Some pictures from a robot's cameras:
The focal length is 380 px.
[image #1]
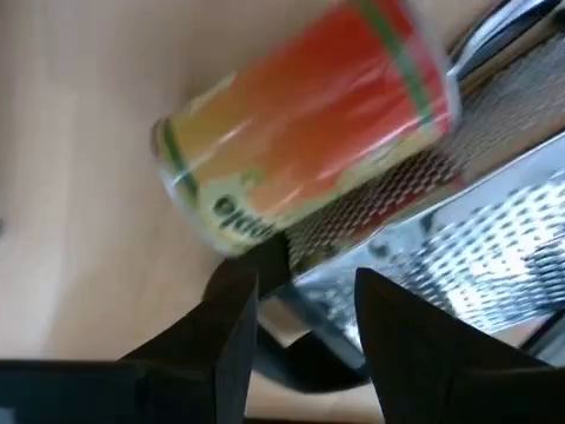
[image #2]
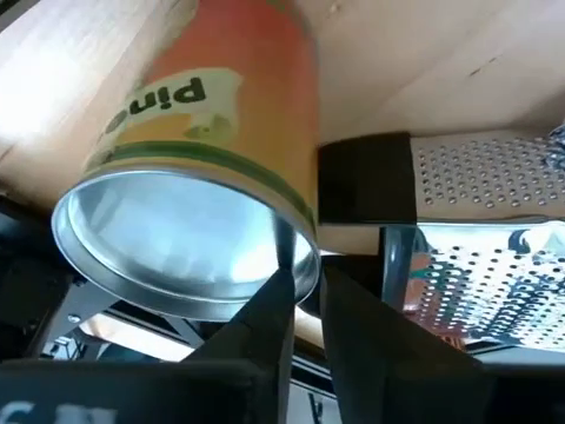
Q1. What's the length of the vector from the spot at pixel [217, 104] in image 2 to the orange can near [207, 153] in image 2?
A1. ~17 millimetres

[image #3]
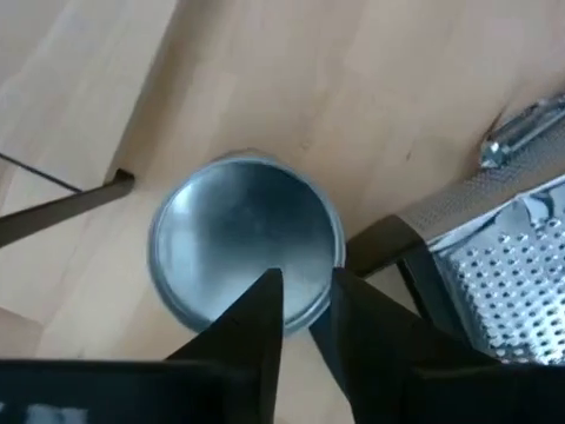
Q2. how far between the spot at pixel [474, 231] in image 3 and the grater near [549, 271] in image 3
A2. ~42 millimetres

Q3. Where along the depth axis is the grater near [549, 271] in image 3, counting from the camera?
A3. ~181 millimetres

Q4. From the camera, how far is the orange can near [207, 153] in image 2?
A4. ~86 millimetres

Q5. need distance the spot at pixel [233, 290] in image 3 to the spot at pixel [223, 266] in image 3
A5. ~9 millimetres

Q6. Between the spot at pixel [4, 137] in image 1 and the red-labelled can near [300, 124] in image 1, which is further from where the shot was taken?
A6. The spot at pixel [4, 137] in image 1

